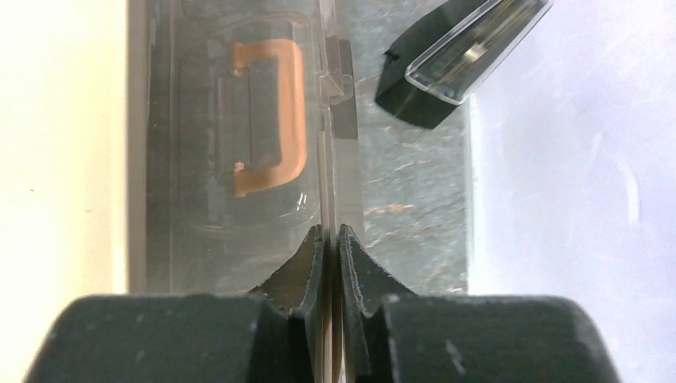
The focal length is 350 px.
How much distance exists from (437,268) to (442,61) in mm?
240

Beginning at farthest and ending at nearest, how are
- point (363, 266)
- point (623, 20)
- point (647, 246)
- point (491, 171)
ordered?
point (491, 171) > point (623, 20) > point (647, 246) > point (363, 266)

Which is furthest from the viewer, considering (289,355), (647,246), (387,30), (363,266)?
(387,30)

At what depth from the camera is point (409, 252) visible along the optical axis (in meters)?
0.414

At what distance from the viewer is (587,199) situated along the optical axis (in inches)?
14.31

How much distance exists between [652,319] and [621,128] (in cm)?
18.0

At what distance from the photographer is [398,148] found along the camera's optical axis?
17.12 inches

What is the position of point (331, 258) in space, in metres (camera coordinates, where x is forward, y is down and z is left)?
(0.103, 0.019, 0.002)

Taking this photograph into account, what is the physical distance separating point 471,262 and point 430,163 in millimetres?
139

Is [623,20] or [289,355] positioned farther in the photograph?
[623,20]

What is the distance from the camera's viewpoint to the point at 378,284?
83mm

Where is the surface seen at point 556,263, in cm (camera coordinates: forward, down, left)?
(39.0, 8.1, -25.1)

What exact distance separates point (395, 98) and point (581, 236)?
25.4 cm

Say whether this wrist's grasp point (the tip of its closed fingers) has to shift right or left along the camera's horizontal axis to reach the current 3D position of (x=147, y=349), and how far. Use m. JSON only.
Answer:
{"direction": "left", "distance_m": 0.016}

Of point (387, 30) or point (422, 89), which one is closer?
point (422, 89)

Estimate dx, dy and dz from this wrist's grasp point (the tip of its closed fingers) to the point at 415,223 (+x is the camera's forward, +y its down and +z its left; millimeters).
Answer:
(274, 21, -99)

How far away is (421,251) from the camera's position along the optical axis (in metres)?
0.420

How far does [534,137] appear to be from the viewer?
43.3cm

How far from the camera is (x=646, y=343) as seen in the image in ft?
0.997

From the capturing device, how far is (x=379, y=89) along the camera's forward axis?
42.9 centimetres

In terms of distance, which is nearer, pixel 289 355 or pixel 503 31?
pixel 289 355

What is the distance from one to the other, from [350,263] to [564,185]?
0.389m

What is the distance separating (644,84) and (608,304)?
21.4 cm

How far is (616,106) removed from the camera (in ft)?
1.130

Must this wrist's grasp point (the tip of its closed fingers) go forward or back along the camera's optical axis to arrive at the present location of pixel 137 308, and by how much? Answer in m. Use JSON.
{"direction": "back", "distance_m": 0.116}

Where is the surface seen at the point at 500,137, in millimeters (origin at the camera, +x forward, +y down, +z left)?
(488, -79, -233)

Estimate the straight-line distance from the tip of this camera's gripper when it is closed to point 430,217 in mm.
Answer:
308
